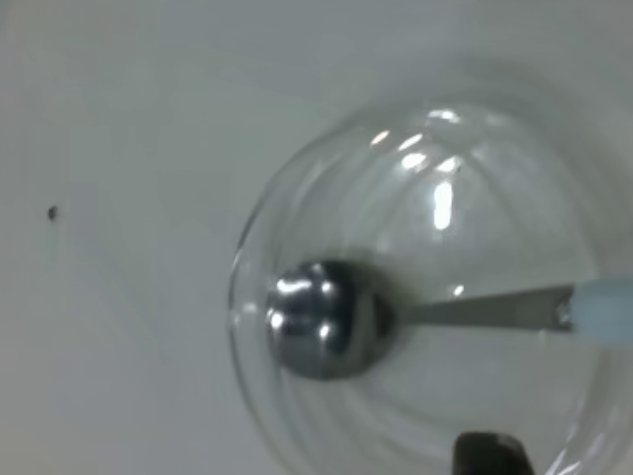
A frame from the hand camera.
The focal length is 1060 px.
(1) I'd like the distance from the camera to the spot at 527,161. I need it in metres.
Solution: approx. 0.21 metres
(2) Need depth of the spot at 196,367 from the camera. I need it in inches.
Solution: approx. 10 inches
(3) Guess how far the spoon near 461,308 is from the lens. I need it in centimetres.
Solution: approx. 22 centimetres
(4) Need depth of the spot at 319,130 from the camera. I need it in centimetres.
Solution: approx. 24 centimetres
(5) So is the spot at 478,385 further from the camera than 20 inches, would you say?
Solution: no
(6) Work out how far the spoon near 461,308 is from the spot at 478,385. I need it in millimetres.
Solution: approx. 16 millimetres
